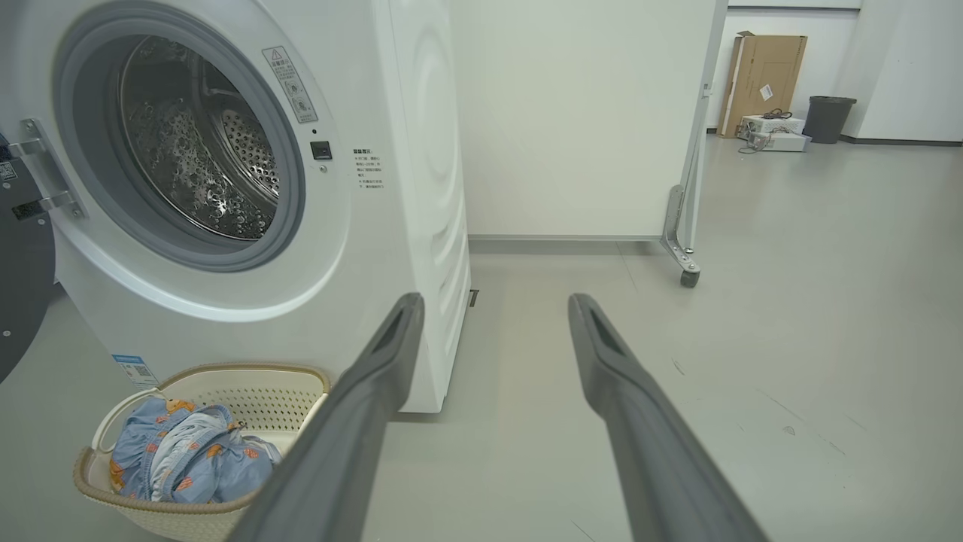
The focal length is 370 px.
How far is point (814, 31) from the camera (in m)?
2.203
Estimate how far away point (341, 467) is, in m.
0.062
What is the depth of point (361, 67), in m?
0.358
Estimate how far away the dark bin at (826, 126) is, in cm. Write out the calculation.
Actual span ≈ 26.1 cm
Endpoints: (823, 142), (833, 97)
Span in the image = √((833 − 823)² + (142 − 97)²) = 46 px
Distance = focal length × actual span ÷ span in the image = 370 × 26.1 ÷ 46 = 209.9 cm
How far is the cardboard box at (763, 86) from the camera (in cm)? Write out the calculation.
Actual span ≈ 45.3 cm
Endpoints: (727, 79), (793, 92)
Span in the image = √((793 − 727)² + (92 − 79)²) = 67 px
Distance = focal length × actual span ÷ span in the image = 370 × 45.3 ÷ 67 = 250.2 cm
